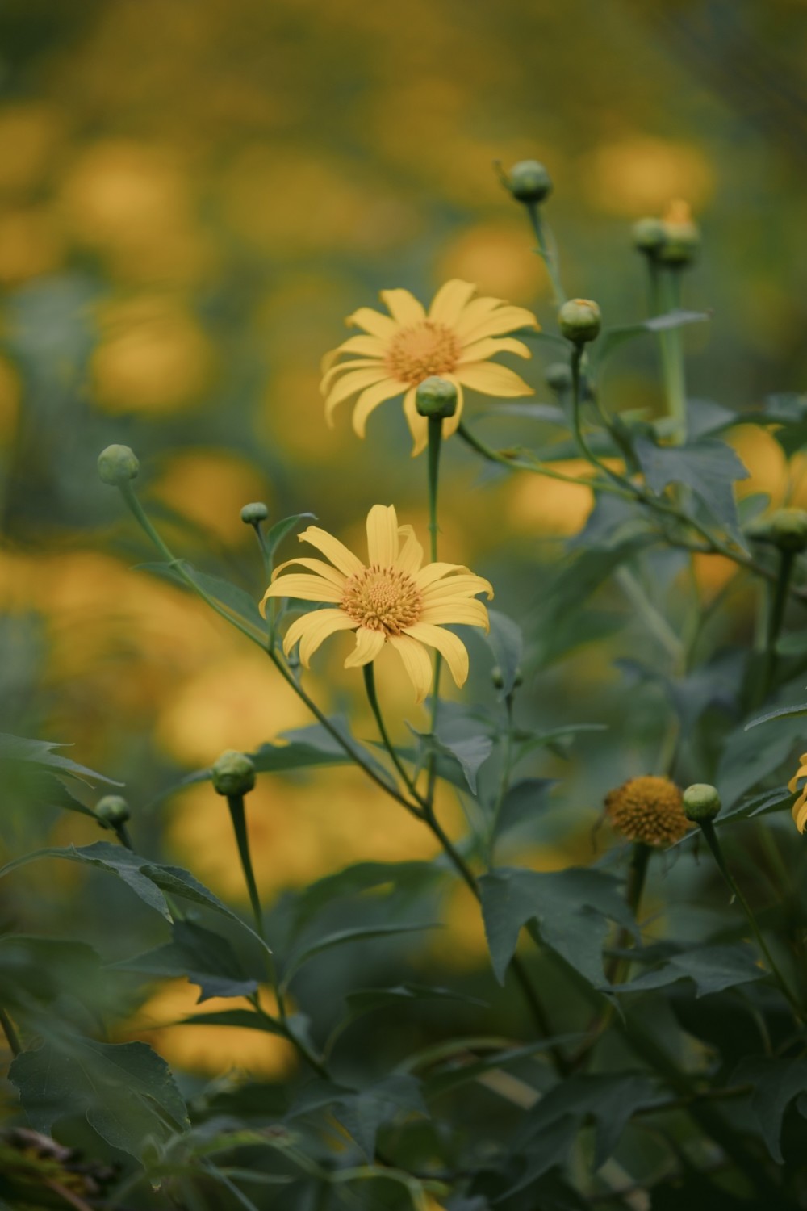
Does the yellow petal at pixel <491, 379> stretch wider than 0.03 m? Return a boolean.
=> false
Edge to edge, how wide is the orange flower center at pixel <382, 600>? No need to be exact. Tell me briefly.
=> About 0.03 m, judging by the image.
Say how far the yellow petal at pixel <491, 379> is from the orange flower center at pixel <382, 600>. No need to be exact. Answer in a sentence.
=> My estimate is 0.13 m.
